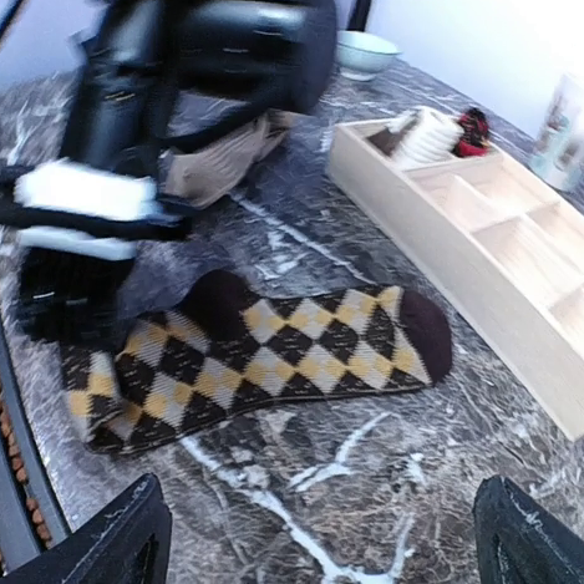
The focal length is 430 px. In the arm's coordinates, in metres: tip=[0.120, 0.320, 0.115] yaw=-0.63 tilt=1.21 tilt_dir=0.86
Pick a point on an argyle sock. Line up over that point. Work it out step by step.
Argyle sock: at (230, 353)
Where the gripper would land: (277, 556)
Error right in the picture ≈ -0.034 m
Error up in the picture ≈ 0.110 m
Picture right, in the arm's axes = (cos(yaw), sin(yaw)) = (cos(-0.63), sin(-0.63)) = (0.808, -0.589)
Picture up, in the arm's axes = (-sin(yaw), cos(yaw)) = (0.589, 0.808)
Move = error right · picture right + error up · picture up = -0.034 · (0.808, -0.589) + 0.110 · (0.589, 0.808) = (0.037, 0.109) m
New position = tip + move = (0.120, 0.320) + (0.037, 0.109) = (0.157, 0.429) m
Distance to move = √(0.037² + 0.109²) = 0.115 m
Already lined up (within 0.02 m)? 0.115 ≥ 0.02, so no
